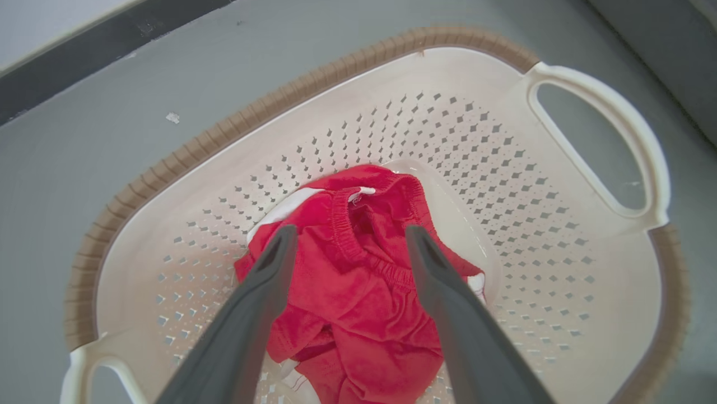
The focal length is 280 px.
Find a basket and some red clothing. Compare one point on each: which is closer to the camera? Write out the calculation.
Basket: pixel (279, 100), depth ≈ 14.0 cm
Red clothing: pixel (359, 292), depth ≈ 21.3 cm
Compare the depths: 14.0 < 21.3
Closer to the camera: basket
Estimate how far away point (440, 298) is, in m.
0.074
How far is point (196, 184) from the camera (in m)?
0.148
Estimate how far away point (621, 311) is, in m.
0.156
